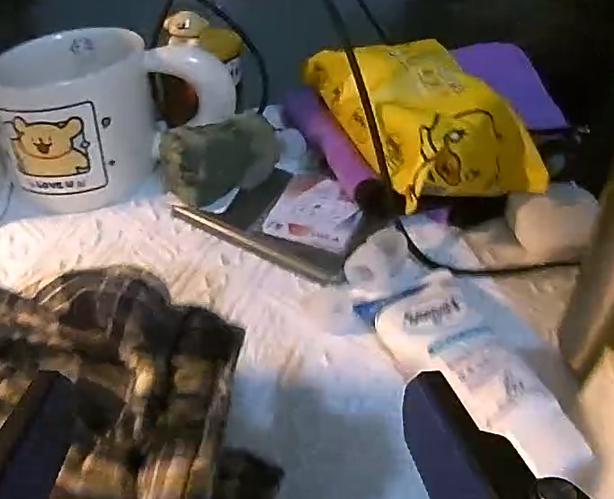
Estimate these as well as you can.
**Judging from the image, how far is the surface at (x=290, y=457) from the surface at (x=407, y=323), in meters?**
0.071 meters

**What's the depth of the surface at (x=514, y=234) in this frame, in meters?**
0.281 meters

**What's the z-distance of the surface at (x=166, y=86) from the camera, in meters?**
0.308 meters

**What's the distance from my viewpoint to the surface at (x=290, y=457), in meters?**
0.191 meters

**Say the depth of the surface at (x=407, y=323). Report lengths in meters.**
0.222 meters

